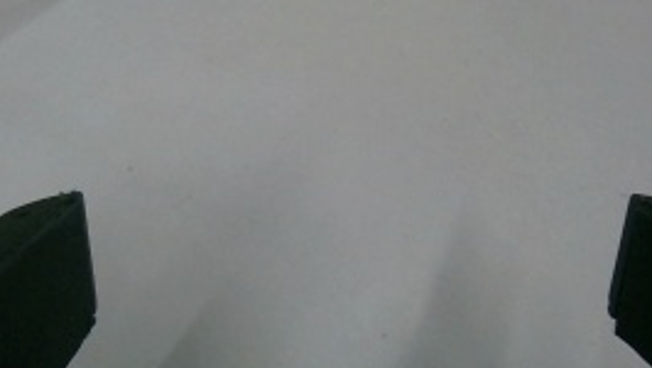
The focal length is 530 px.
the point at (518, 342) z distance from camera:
13.7 centimetres
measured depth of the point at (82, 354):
11.6 centimetres
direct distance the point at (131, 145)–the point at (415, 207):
8.5 centimetres
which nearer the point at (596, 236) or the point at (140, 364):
The point at (140, 364)
